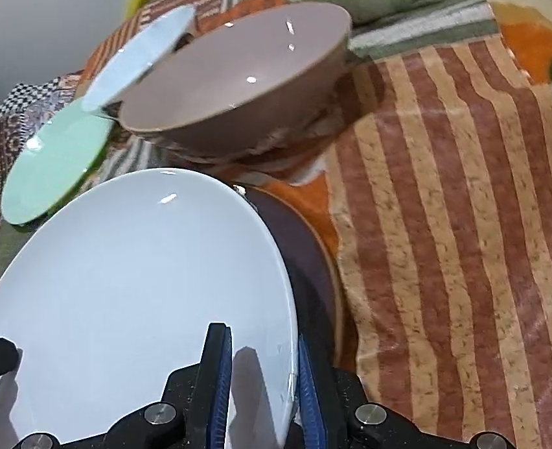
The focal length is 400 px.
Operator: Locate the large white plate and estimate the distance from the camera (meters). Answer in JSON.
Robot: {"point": [130, 316], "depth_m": 0.169}
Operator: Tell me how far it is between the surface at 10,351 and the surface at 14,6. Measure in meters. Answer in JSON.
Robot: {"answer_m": 1.666}
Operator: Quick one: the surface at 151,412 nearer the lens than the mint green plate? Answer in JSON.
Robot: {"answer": true}
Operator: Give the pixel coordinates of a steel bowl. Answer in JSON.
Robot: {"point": null}
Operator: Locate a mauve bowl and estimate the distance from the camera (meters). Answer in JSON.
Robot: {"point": [245, 76], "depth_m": 0.276}
